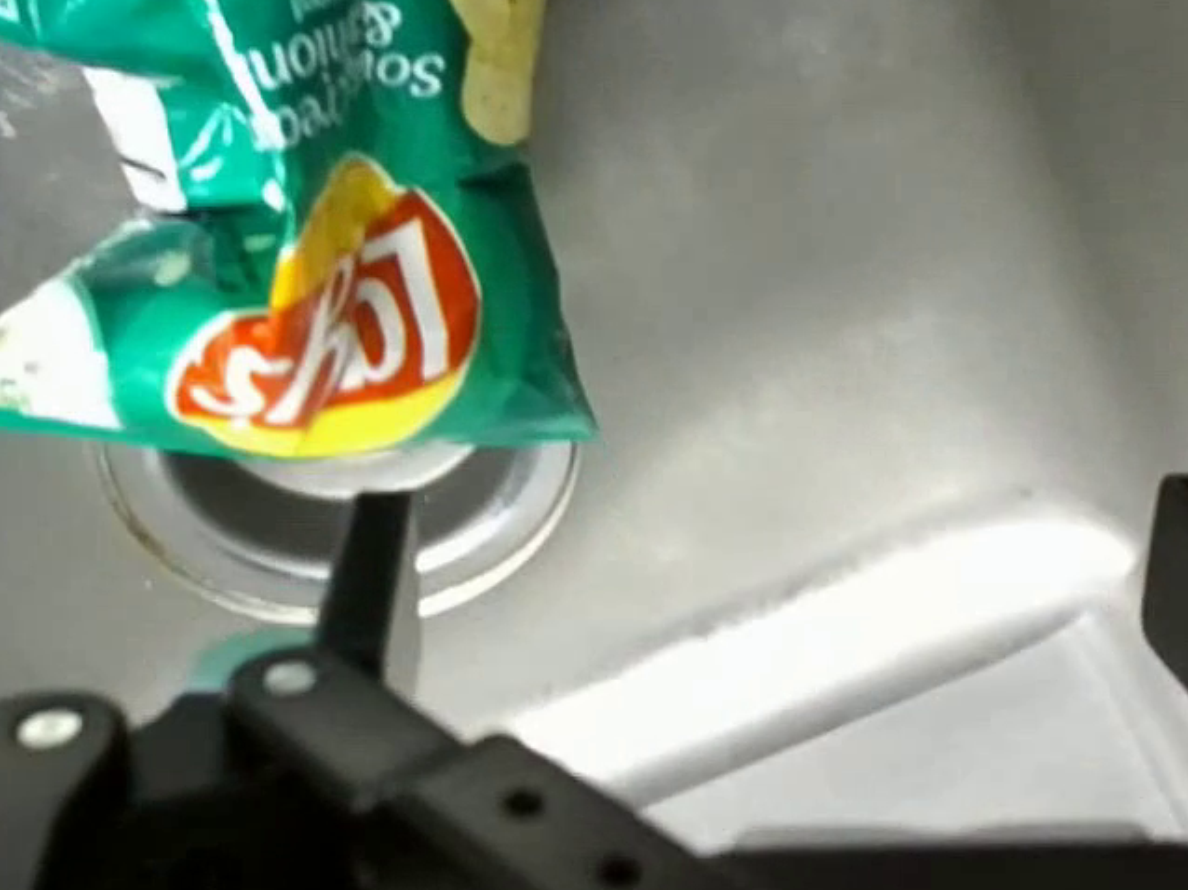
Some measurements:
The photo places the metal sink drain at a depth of 358 mm.
